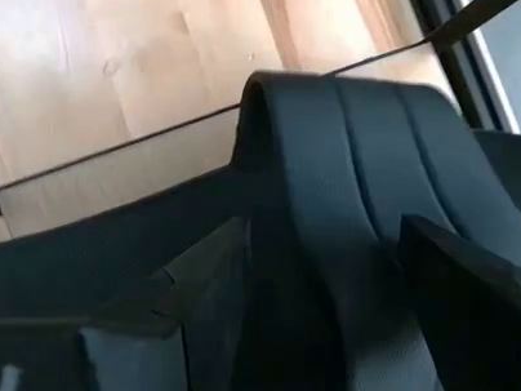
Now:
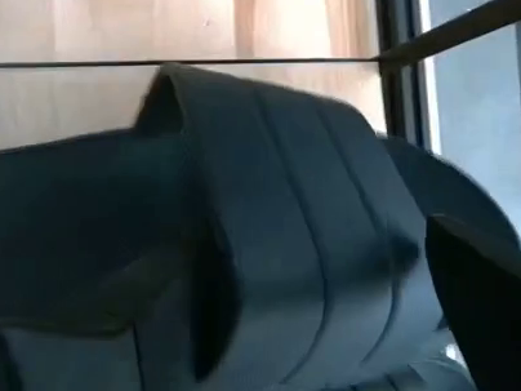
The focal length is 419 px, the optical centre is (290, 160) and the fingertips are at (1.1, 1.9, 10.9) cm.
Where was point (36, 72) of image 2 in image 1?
[127, 151]
